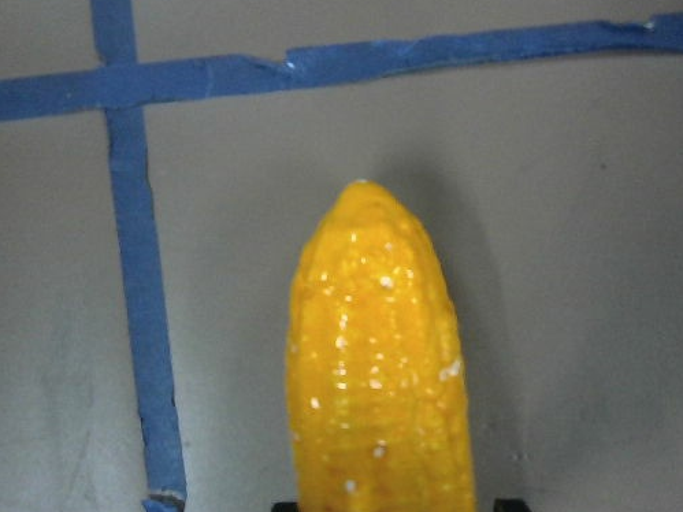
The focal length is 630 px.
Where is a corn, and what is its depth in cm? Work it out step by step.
Pixel: (377, 393)
Opposite edges: (290, 421), (466, 403)
Span in pixels = √((466 - 290)² + (421 - 403)²) = 177 px
Physical span ≈ 3.8 cm
Depth = focal length × physical span / span in pixels = 630 × 3.8 / 177 = 13.5 cm
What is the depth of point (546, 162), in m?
0.157
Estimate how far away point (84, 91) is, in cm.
15.6
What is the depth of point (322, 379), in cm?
13.3
